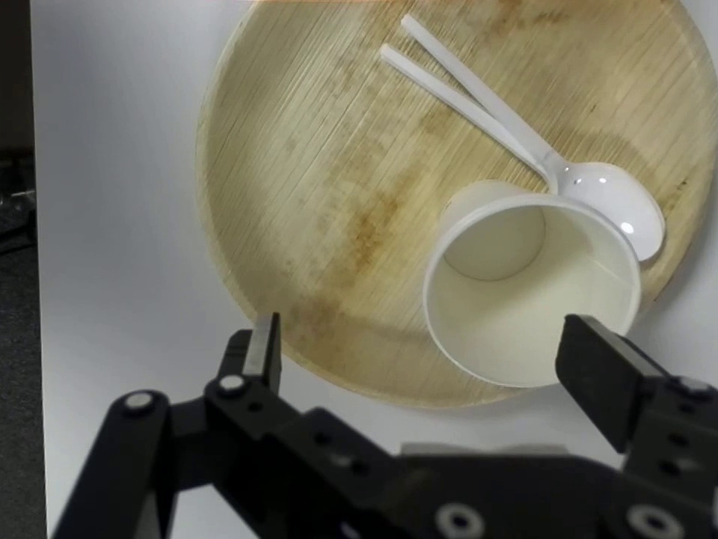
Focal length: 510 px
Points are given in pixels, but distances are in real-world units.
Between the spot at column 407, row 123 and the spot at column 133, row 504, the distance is 23.4 centimeters.
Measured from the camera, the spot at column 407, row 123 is 27.2 centimeters away.
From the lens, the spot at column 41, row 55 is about 31.4 centimeters away.
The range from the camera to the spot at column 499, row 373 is 22.0 centimeters.
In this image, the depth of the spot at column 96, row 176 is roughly 33.2 centimeters.
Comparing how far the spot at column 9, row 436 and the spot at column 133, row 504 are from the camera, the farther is the spot at column 9, row 436.
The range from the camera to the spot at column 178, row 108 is 31.2 centimeters.
